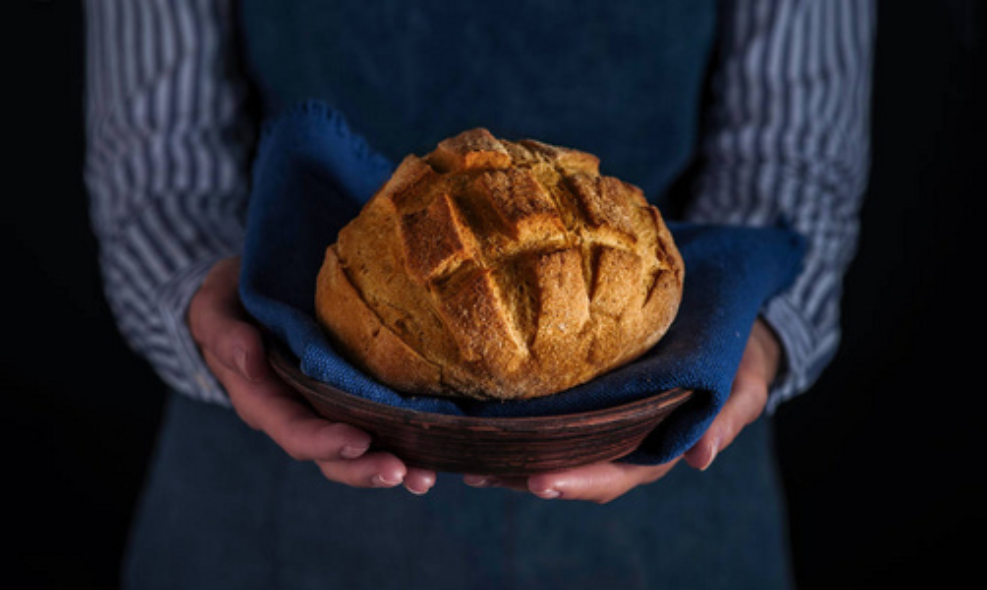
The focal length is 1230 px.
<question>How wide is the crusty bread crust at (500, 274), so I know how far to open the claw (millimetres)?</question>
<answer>178</answer>
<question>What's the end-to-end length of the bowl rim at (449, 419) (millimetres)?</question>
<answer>197</answer>
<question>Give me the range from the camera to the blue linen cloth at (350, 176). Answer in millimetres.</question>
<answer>742</answer>
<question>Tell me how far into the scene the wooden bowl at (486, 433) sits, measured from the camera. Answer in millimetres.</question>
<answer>561</answer>
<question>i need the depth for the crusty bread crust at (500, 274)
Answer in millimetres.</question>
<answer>599</answer>
